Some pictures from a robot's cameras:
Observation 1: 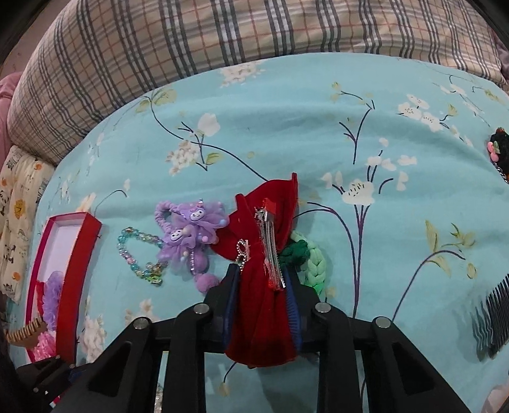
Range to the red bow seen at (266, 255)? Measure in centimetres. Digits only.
11.3

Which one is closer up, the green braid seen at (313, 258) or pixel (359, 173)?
green braid seen at (313, 258)

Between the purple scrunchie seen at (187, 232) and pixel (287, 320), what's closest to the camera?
pixel (287, 320)

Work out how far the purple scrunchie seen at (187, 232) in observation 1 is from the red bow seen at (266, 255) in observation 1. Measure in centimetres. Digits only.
6.7

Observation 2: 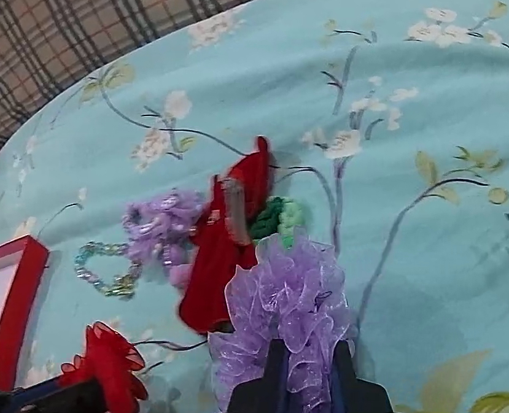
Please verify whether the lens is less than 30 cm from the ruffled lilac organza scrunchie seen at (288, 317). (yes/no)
yes

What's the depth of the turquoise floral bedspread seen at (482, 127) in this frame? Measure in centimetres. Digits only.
17.0

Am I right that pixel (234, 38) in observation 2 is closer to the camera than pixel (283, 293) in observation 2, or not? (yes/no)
no

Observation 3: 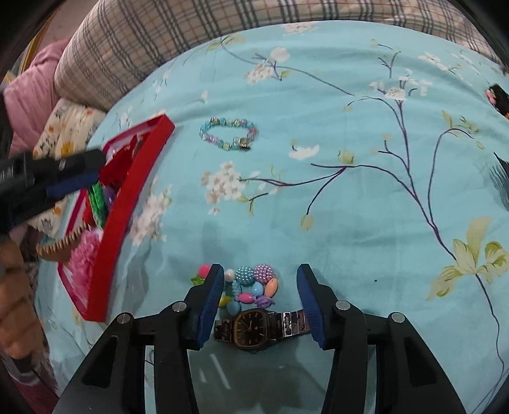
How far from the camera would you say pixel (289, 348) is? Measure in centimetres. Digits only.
9.9

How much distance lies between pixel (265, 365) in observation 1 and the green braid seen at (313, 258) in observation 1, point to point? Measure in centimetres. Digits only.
6.6

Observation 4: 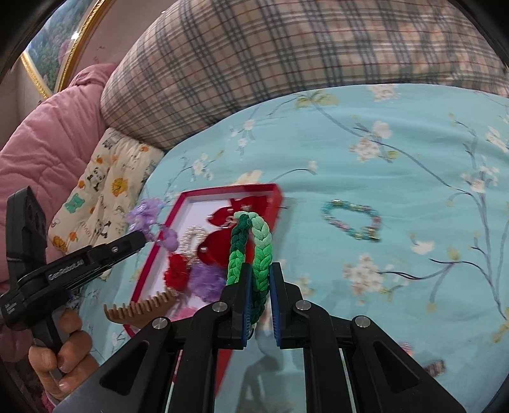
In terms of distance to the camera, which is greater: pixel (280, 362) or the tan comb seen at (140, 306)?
tan comb seen at (140, 306)

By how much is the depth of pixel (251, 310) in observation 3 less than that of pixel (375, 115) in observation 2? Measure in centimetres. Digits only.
9.8

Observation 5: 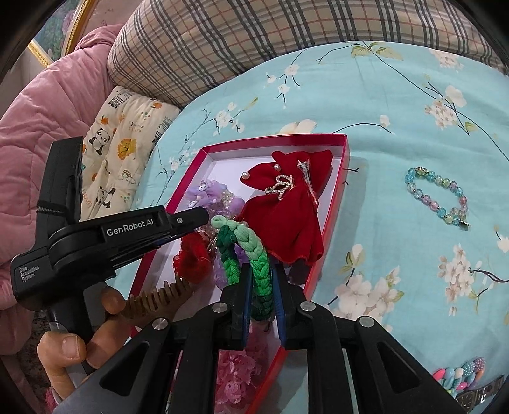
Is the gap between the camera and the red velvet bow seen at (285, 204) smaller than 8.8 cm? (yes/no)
no

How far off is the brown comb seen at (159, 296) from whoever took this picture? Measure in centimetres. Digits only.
17.3

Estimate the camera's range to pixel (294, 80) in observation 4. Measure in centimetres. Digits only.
31.4

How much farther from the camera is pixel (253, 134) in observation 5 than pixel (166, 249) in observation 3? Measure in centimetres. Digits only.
8.9

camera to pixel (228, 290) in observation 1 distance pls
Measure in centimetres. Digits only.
9.1

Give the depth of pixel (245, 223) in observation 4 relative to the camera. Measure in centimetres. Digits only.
13.4

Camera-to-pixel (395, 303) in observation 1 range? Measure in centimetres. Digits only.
8.4

